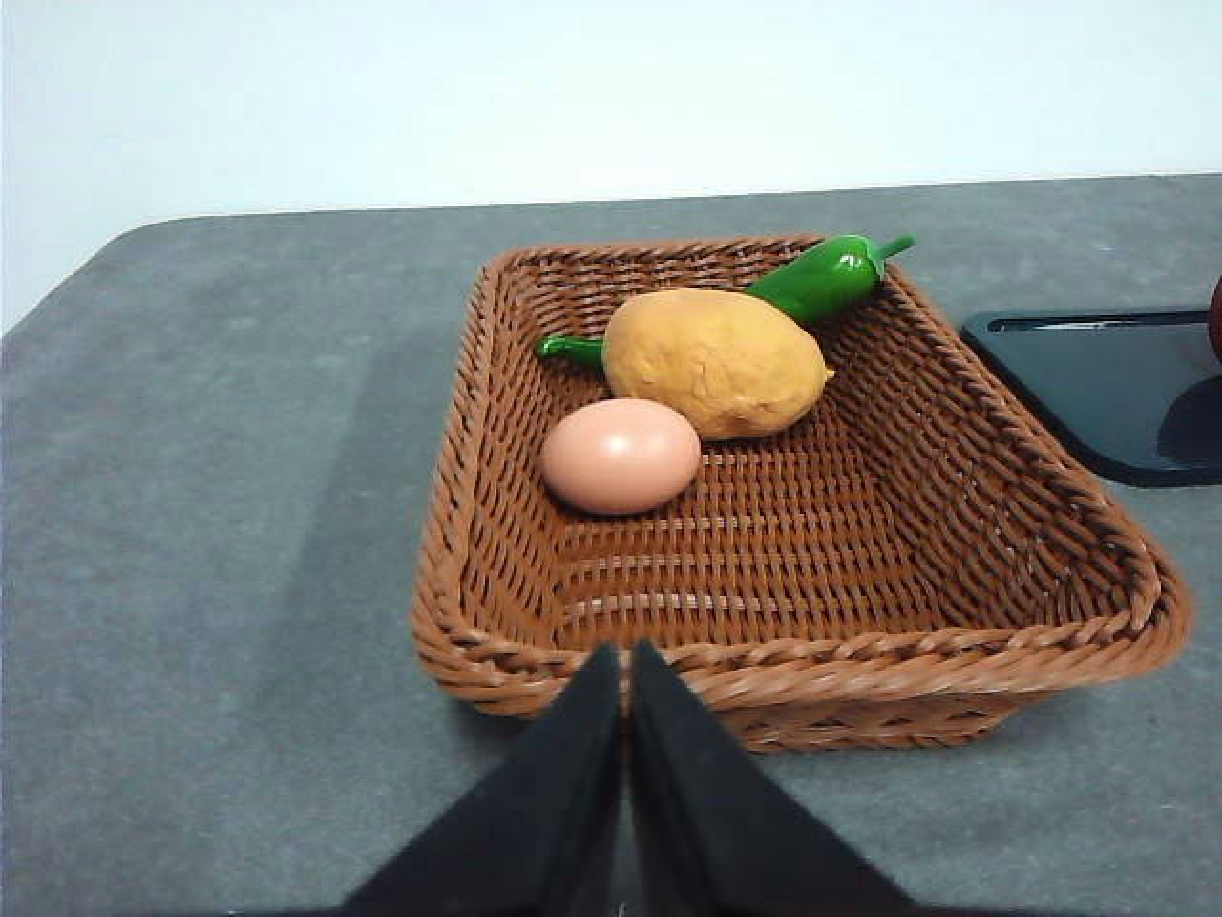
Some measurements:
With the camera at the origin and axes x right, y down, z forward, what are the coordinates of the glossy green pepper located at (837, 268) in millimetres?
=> [95, -86, 389]
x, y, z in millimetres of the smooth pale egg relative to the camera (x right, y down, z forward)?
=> [-1, -1, 312]
